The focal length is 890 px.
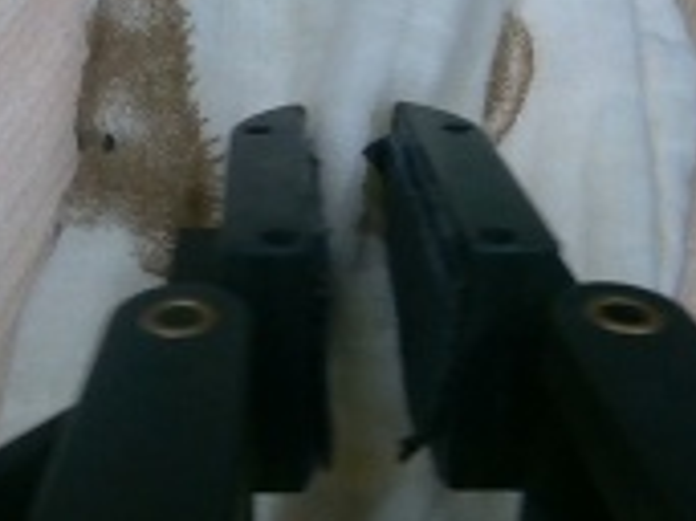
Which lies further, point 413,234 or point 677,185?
point 677,185

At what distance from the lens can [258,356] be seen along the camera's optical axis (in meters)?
0.077

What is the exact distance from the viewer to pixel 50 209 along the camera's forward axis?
0.379 ft

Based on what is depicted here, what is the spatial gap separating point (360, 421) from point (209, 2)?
5.1 cm

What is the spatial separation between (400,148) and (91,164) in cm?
3.4

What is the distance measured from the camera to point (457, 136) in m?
0.093

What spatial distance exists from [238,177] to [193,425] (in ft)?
0.105

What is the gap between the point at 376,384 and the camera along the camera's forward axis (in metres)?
0.098

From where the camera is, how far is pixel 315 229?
0.261ft

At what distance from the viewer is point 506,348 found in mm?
78

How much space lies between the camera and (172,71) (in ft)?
0.320

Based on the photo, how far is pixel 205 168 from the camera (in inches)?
3.78

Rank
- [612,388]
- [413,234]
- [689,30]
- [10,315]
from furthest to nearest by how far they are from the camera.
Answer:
[689,30] > [10,315] > [413,234] > [612,388]

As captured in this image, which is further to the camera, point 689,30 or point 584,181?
point 689,30

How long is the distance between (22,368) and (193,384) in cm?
3.6

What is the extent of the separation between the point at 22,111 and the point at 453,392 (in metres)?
0.075

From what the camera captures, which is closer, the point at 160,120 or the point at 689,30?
the point at 160,120

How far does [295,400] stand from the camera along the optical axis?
3.02 inches

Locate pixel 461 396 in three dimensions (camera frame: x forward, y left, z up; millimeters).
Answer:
(79, -10, -12)

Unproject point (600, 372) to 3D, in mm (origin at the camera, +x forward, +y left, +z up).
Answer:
(67, -18, -8)

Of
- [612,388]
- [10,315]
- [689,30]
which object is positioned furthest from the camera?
[689,30]

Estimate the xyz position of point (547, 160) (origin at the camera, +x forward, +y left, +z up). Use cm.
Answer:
(10.6, -2.3, 1.2)

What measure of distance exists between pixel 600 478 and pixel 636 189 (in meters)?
0.051
